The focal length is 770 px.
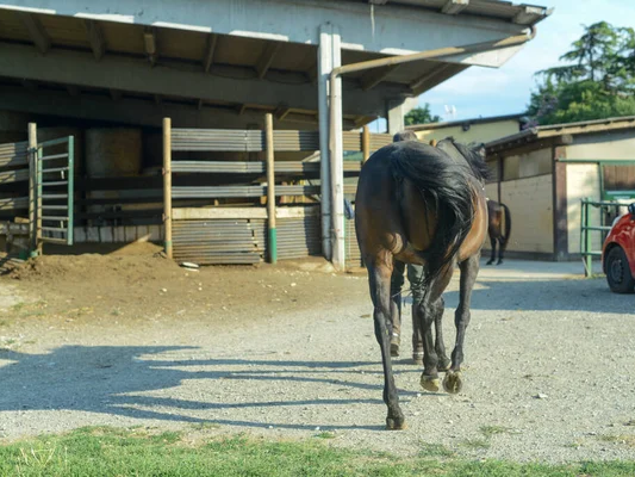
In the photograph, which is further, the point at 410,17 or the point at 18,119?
the point at 18,119

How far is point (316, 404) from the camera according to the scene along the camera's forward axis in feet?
18.9

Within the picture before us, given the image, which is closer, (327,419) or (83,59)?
(327,419)

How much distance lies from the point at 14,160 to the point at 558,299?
32.1ft

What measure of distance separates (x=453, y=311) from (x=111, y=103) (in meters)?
13.9

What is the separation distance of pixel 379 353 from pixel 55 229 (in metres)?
7.40

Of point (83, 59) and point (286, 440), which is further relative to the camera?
point (83, 59)

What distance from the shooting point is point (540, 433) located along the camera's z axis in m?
4.74

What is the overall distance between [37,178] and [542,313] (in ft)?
29.3

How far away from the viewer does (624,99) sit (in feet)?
152

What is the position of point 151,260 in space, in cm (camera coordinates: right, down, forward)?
(-288, 38, 1342)

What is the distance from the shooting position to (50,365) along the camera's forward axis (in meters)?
7.94

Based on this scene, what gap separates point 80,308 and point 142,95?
11.1 metres

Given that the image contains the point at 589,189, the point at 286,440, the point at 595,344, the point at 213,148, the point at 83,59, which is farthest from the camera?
the point at 589,189

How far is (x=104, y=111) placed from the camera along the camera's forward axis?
21.0 meters

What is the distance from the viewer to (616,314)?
957 cm

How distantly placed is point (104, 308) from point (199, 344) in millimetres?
2782

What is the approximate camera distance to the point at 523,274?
54.3ft

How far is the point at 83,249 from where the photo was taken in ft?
50.4

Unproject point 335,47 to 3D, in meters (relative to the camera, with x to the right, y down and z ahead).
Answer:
(0.35, -3.70, 14.89)

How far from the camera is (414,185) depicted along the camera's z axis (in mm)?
5409

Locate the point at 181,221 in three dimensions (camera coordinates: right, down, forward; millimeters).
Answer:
(-2532, -322, 14398)

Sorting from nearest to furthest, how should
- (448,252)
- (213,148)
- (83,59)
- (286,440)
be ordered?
(286,440), (448,252), (213,148), (83,59)
